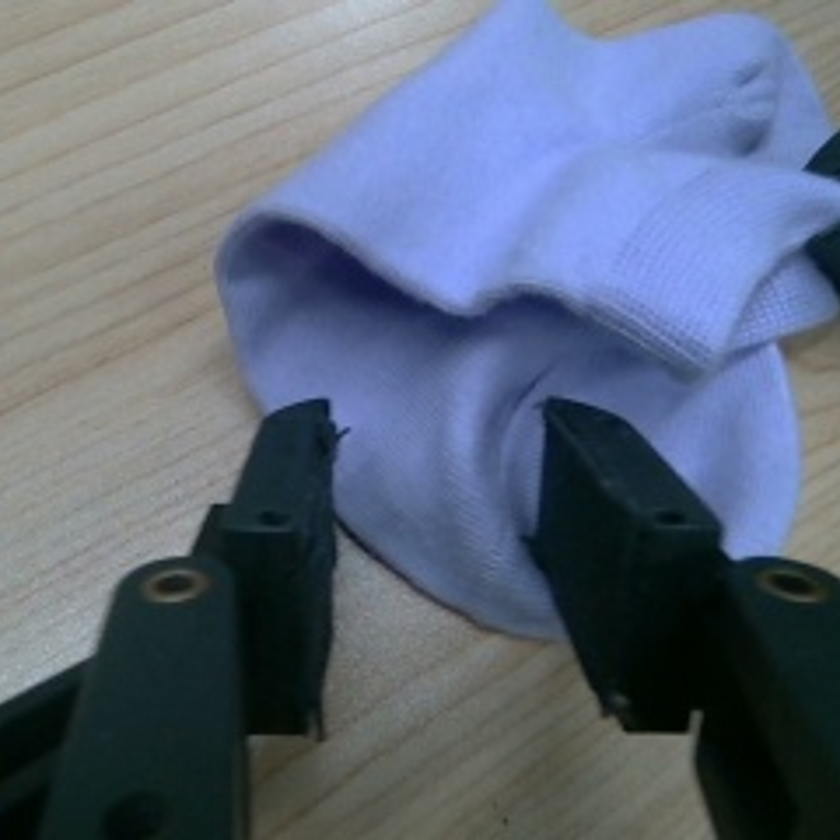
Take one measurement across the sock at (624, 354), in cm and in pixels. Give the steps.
Actual span ≈ 8.5 cm
Endpoints: (404, 86), (781, 546)
Apparent span = sqrt((781 - 404)^2 + (546 - 86)^2) = 595 px
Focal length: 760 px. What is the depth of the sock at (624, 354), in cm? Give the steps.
Distance = focal length * actual span / apparent span = 760 * 8.5 / 595 = 10.9 cm
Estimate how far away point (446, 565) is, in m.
0.106
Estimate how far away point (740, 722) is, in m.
0.062
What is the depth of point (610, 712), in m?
0.073
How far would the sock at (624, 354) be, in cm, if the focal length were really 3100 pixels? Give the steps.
Distance = focal length * actual span / apparent span = 3100 * 8.5 / 595 = 44.3 cm
